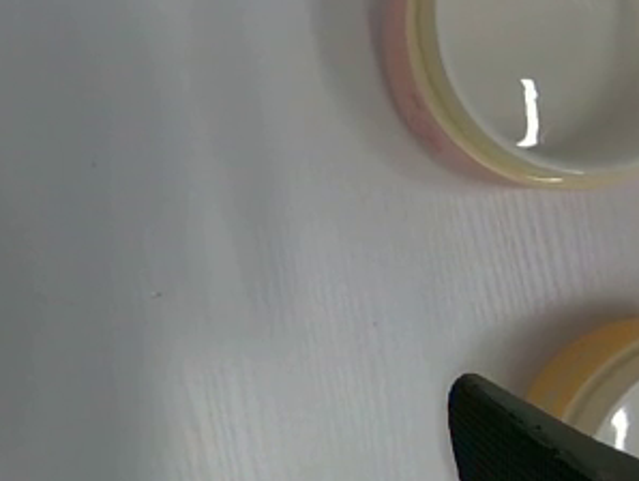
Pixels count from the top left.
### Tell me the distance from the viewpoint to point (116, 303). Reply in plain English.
Approximately 31.7 centimetres.

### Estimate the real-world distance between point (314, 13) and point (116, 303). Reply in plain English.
Around 13.4 centimetres.

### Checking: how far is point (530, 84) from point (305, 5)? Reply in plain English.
Around 9.1 centimetres, point to point.

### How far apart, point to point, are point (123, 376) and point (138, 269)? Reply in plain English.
4.2 centimetres

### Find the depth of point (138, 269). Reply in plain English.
Somewhere near 31.8 centimetres.

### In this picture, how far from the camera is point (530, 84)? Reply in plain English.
Its depth is about 33.8 centimetres.

